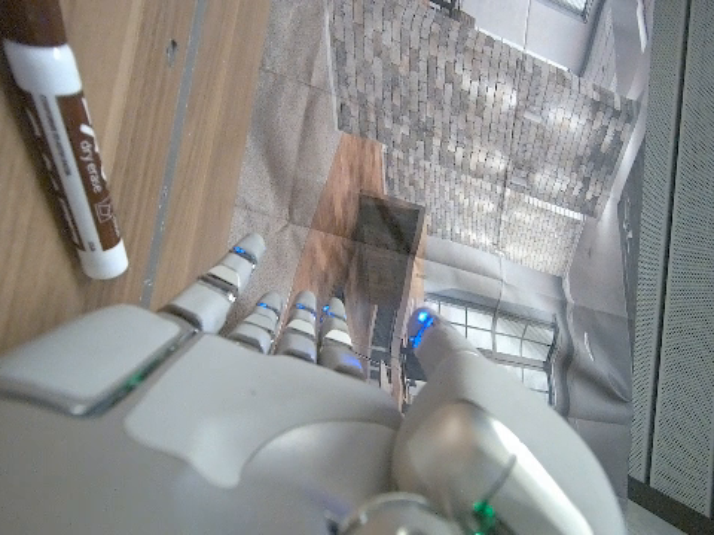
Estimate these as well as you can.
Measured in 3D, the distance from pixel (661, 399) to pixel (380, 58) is 150.0 centimeters.
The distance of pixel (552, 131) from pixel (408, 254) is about 41.1 centimeters.
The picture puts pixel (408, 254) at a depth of 58.8 centimeters.
